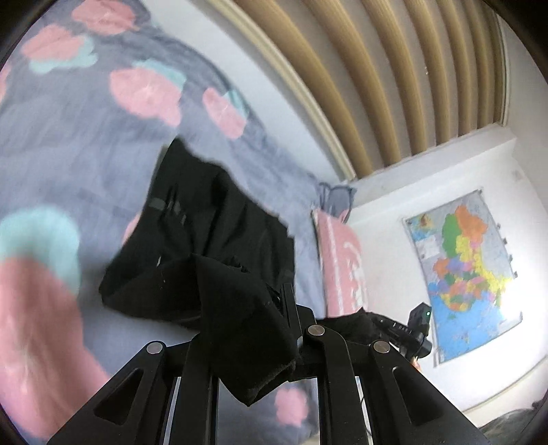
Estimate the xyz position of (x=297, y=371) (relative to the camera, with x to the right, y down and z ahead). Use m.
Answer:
(0.010, 0.055, 0.069)

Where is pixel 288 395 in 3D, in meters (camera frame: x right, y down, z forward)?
(0.046, 0.444, 0.448)

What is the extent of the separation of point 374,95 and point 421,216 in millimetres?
779

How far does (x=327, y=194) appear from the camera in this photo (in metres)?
1.165

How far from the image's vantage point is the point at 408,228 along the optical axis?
42.83 inches

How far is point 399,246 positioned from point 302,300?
76.5 cm

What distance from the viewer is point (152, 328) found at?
0.259m

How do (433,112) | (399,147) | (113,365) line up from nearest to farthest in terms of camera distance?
(113,365) < (433,112) < (399,147)

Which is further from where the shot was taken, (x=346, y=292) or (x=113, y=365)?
(x=346, y=292)

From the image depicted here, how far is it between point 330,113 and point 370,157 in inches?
15.03

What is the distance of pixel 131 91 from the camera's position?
326 millimetres

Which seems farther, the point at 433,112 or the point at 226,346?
the point at 433,112

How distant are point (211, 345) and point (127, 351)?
0.254m

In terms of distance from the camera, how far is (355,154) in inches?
39.65

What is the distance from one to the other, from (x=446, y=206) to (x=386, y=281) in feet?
2.052

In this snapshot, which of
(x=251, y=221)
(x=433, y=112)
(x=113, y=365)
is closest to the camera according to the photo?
(x=113, y=365)

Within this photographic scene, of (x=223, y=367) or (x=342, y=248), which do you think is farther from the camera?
(x=342, y=248)

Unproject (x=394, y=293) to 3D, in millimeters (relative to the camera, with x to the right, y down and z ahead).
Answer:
(691, 348, 1010)

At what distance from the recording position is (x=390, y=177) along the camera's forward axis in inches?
42.19

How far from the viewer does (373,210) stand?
1.169 m

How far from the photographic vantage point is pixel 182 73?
488 millimetres

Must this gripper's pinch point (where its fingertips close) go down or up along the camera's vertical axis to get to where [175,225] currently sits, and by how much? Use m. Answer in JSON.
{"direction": "up", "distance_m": 0.046}

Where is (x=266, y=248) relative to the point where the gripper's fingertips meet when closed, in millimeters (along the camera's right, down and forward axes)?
(-9, 0, 320)

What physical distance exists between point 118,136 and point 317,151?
3.033 ft

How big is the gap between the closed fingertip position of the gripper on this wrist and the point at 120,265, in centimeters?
22.3

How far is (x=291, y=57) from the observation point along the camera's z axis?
0.572m

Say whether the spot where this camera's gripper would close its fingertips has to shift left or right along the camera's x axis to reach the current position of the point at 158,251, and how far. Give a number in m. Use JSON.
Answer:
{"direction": "left", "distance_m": 0.162}
